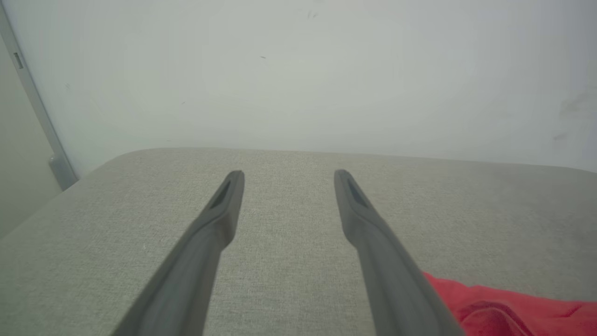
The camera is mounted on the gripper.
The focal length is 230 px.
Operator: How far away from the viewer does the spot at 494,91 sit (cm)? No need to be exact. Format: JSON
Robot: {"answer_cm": 56}
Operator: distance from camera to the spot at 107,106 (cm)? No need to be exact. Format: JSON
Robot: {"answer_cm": 60}
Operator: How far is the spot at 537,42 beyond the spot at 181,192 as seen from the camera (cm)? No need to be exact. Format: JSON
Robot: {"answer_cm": 18}
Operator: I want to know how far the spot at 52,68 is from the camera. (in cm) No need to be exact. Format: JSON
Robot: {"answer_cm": 55}
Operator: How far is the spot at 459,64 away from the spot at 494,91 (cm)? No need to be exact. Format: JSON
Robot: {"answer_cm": 13}
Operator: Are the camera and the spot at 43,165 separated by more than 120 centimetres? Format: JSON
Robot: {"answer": false}
